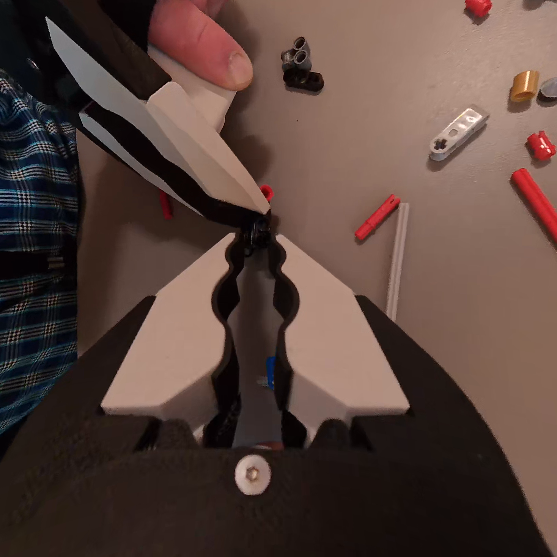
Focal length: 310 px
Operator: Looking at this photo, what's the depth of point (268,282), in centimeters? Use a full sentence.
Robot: Point (268,282) sits 16.3 cm from the camera.
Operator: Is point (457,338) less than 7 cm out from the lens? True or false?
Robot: False
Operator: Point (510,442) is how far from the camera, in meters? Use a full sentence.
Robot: From the viewpoint of this photo, point (510,442) is 0.121 m away.
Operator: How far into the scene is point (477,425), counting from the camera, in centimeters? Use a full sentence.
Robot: Point (477,425) appears at a camera distance of 6.5 cm.
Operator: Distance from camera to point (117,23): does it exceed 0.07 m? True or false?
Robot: True
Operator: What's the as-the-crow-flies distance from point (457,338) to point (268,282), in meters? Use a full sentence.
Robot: A straight line from point (457,338) to point (268,282) would be 0.087 m long.
